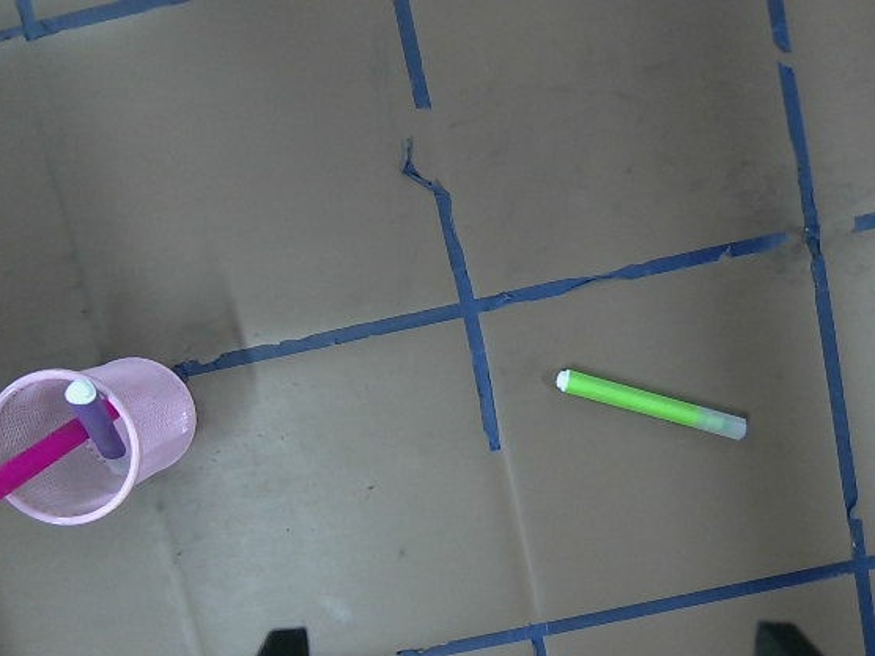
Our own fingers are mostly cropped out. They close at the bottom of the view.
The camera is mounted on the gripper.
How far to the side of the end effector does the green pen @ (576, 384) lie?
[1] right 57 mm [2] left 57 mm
1
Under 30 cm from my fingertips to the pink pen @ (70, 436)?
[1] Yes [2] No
2
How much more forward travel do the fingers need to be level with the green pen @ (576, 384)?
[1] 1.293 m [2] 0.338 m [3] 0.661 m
2
